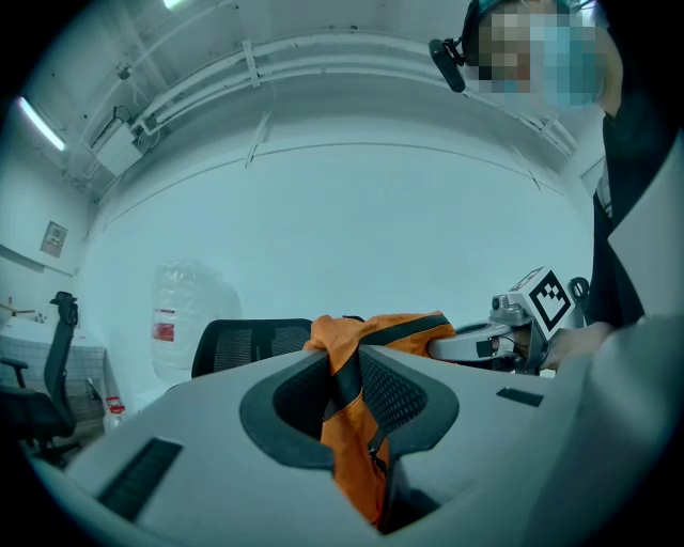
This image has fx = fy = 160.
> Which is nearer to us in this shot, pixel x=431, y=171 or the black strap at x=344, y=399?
The black strap at x=344, y=399.
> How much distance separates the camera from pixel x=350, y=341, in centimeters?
10.8 cm.
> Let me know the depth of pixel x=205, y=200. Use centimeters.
81.3 cm.
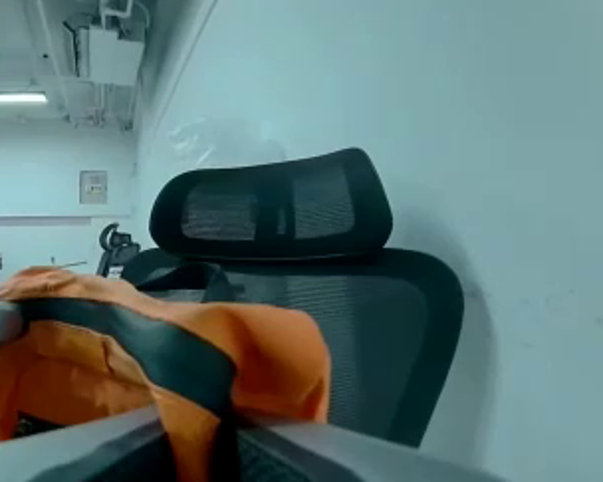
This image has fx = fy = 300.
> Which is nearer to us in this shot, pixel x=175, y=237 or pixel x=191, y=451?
Pixel x=191, y=451.
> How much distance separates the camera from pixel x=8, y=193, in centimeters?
318.9 cm.
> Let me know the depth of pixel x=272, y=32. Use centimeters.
83.0 cm.
